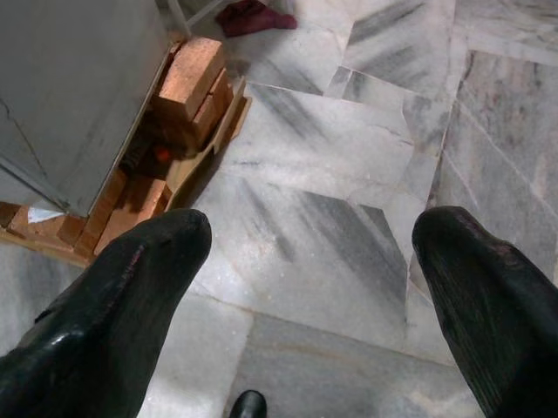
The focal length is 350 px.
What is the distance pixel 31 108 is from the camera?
0.472 meters

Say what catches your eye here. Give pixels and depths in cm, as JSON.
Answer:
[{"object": "marble floor", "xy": [323, 174], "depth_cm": 87.2}]

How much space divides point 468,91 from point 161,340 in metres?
1.099

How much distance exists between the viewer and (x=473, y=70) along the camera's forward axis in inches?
39.40

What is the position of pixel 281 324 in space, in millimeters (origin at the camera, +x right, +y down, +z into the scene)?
(5, 243, 728)

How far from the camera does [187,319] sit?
0.736 m

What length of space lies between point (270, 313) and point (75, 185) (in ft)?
1.436

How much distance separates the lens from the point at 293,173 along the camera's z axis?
2.872 ft

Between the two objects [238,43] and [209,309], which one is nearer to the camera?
[209,309]

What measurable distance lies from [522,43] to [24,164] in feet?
4.188

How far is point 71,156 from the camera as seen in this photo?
552 mm

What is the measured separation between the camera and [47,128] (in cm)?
50.2

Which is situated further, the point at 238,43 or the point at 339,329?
the point at 238,43

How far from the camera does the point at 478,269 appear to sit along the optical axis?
7.2 centimetres

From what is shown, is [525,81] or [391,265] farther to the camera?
[525,81]

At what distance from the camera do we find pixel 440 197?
2.762 ft

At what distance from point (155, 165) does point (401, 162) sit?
1.999ft

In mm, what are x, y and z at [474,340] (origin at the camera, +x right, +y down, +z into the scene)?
(41, 28, 74)
